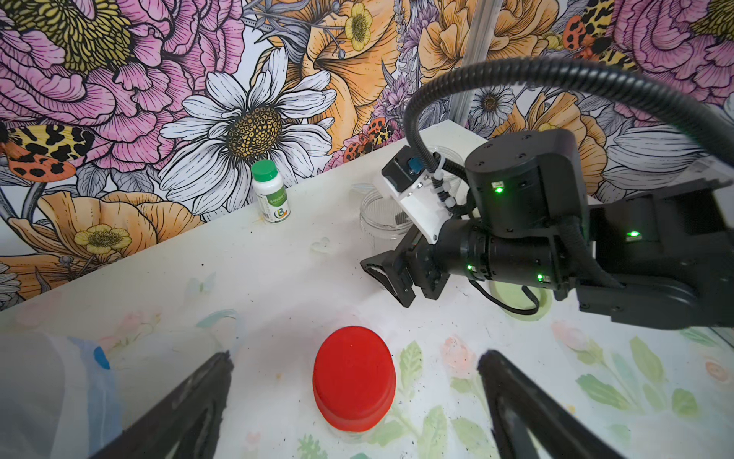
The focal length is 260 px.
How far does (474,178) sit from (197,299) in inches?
15.86

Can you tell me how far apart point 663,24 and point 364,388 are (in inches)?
26.08

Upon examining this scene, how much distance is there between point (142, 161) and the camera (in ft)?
1.239

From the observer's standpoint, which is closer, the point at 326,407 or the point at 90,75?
the point at 326,407

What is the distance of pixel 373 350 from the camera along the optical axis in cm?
21.4

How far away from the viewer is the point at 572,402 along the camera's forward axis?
11.79 inches

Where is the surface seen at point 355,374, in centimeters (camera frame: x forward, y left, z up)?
(20.2, 0.3, -11.2)

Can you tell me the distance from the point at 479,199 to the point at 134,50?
16.63 inches

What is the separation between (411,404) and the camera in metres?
0.299

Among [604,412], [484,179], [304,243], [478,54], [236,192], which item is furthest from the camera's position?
[478,54]

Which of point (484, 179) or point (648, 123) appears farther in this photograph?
point (648, 123)

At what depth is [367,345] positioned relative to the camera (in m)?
0.217

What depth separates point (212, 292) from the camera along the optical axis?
390mm

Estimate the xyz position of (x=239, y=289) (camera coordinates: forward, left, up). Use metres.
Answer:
(0.394, 0.183, -0.097)

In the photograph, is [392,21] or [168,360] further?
[392,21]

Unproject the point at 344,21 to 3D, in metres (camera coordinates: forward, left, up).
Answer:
(0.434, 0.024, 0.317)

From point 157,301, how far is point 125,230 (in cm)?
12.9

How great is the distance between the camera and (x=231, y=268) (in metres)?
0.419

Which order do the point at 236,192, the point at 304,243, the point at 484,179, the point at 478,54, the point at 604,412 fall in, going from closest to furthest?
1. the point at 484,179
2. the point at 604,412
3. the point at 304,243
4. the point at 236,192
5. the point at 478,54

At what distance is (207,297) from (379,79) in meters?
0.497

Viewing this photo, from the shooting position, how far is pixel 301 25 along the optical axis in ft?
1.314

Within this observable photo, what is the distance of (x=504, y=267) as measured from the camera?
20.6cm

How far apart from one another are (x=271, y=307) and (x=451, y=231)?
0.273 metres
